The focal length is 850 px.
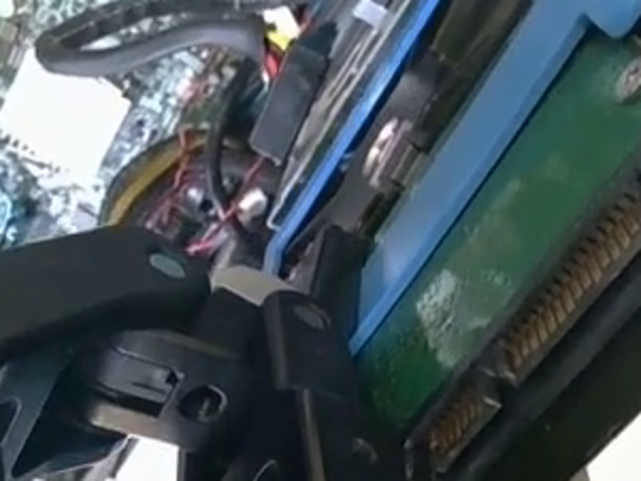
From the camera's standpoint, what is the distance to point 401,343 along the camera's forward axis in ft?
0.404

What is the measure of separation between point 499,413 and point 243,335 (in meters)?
0.036

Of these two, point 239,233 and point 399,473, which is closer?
point 399,473

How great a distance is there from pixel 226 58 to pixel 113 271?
0.267m

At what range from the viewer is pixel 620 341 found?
3.78 inches

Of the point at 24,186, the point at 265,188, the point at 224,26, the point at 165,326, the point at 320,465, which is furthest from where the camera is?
the point at 24,186

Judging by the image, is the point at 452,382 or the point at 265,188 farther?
the point at 265,188

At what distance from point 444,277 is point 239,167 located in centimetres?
20.6

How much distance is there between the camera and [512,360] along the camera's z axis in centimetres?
10.5

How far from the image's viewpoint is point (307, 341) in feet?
0.372

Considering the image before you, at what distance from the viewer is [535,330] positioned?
10.3 centimetres

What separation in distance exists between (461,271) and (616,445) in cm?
36.4

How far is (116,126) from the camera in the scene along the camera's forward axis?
373 millimetres

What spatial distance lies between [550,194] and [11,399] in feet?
0.229

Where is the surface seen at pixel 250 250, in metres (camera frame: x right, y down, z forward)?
(-0.027, 0.004, 0.334)

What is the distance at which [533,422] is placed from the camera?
0.334 ft

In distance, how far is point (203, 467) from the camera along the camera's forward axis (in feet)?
0.376

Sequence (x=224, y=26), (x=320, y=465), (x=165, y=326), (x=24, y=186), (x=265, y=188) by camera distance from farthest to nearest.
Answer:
(x=24, y=186) → (x=265, y=188) → (x=224, y=26) → (x=165, y=326) → (x=320, y=465)

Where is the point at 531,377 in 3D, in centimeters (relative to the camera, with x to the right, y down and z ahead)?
(2.6, 1.7, 10.2)

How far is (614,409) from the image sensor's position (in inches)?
3.90

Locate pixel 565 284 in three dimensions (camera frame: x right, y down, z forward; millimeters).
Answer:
(29, 5, 100)

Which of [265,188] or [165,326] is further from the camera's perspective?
[265,188]
